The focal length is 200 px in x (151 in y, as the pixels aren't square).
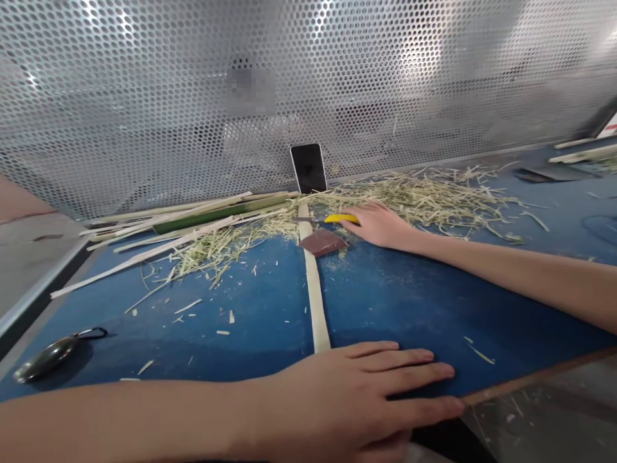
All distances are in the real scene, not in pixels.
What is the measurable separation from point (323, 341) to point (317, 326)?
2.1cm

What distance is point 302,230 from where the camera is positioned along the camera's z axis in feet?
1.387

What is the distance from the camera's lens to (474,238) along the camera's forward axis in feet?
1.269

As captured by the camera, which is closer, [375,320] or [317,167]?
[375,320]

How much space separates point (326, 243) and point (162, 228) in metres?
0.396

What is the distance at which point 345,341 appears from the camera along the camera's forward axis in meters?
0.244

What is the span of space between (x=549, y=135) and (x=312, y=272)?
1.179m

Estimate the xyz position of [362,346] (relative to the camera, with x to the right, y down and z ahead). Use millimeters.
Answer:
(59, 170, 224)

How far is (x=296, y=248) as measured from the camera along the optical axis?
391mm

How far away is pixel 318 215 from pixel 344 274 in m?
0.211

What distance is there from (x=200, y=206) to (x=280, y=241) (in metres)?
0.300

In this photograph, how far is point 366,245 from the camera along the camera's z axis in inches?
15.15

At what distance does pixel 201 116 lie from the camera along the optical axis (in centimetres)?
40.5

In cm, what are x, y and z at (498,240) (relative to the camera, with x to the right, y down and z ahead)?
(34.9, 2.1, 38.2)

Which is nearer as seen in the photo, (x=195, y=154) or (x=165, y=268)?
(x=165, y=268)

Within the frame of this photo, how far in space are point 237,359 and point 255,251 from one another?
220 mm

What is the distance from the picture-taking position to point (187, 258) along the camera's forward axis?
37.7 cm

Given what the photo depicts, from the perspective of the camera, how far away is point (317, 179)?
55.9 centimetres

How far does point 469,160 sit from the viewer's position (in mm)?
708

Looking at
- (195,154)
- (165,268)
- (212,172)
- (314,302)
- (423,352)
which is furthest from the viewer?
(212,172)

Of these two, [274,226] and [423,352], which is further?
[274,226]

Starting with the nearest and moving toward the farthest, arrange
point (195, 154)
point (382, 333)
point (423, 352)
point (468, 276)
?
point (423, 352) < point (382, 333) < point (468, 276) < point (195, 154)

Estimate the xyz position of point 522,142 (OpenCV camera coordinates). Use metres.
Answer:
(0.795, -0.440, 0.775)
